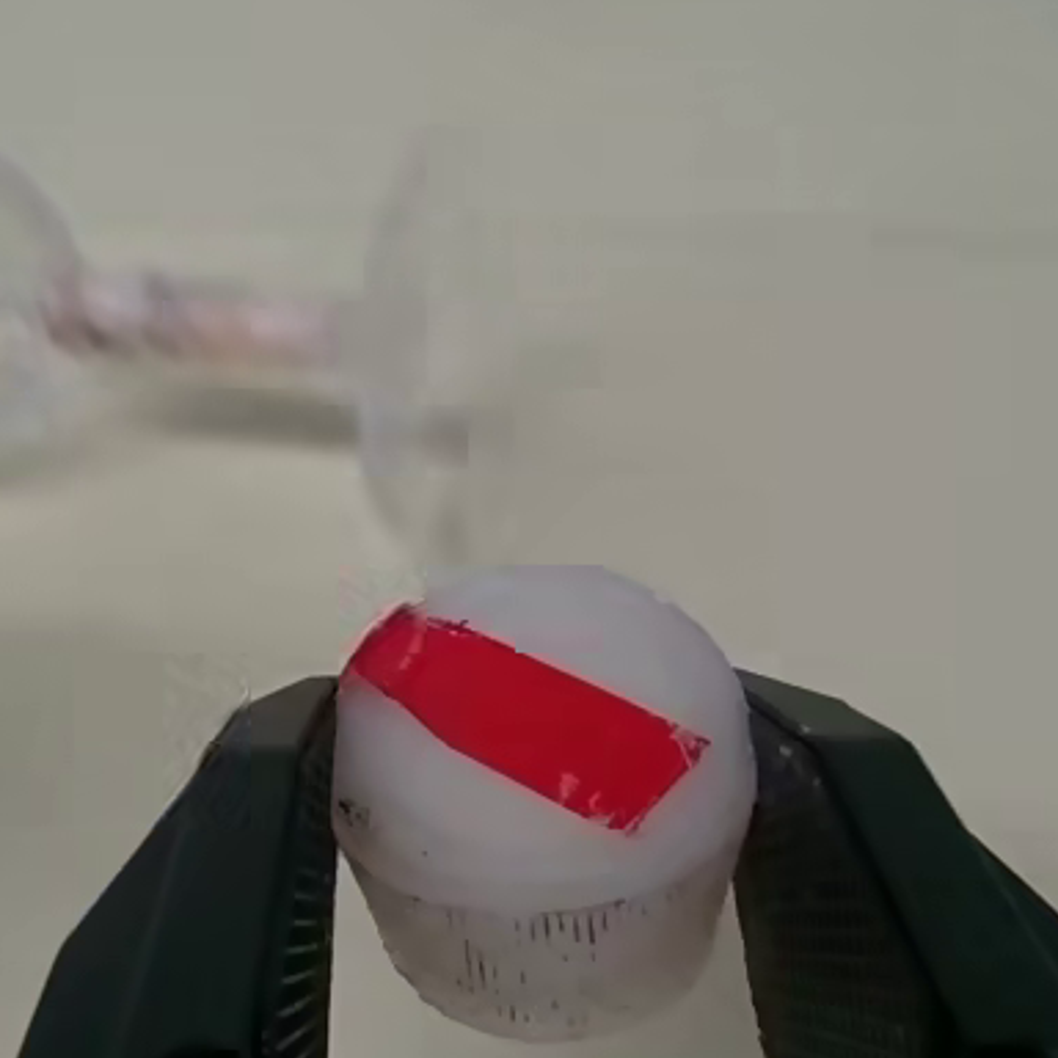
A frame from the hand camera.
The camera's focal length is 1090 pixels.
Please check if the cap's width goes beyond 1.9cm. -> yep
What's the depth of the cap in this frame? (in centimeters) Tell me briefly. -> In camera coordinates, the cap has a depth of 7.6cm.
